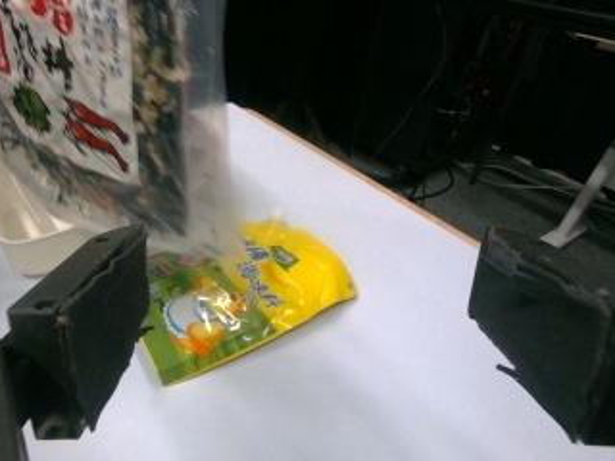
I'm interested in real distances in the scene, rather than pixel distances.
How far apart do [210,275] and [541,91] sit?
2007 millimetres

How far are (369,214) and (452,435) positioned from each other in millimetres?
273

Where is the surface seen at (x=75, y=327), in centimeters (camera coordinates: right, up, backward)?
(-3.4, -1.4, -5.9)

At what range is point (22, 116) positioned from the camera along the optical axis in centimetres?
21.2

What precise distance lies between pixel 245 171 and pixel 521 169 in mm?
1853

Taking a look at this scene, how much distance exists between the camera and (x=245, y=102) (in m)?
1.660

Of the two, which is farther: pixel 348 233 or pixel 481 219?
pixel 481 219

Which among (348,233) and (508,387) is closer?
(508,387)

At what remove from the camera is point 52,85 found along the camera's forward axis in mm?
189

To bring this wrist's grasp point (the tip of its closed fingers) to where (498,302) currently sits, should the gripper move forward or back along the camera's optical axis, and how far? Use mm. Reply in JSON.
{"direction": "back", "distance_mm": 24}

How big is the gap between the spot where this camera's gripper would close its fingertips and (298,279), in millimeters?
285

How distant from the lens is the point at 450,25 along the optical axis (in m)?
1.379

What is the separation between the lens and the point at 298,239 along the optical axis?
0.439 meters

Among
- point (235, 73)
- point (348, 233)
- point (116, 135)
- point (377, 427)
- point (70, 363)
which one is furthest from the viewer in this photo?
point (235, 73)

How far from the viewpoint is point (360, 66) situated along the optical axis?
5.102 ft

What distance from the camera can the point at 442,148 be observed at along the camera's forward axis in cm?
193.3

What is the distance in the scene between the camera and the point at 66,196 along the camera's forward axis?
0.242m

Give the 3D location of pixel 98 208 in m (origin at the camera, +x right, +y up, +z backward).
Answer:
(-0.123, 0.013, -0.236)

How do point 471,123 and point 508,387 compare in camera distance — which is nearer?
point 508,387

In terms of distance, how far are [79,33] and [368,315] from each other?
1.026 ft

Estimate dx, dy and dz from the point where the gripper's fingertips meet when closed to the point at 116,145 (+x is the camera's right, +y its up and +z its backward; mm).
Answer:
(-93, 49, -85)

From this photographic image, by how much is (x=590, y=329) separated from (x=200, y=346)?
0.943 ft

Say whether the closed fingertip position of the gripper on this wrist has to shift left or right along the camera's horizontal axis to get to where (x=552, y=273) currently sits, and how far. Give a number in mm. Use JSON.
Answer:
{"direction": "right", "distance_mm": 44}

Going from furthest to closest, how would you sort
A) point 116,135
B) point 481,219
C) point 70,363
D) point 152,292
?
point 481,219 → point 152,292 → point 116,135 → point 70,363

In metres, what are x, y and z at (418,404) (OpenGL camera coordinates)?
(0.083, -0.131, -0.324)

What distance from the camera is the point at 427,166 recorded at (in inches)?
73.16

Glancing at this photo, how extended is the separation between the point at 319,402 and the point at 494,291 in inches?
9.99
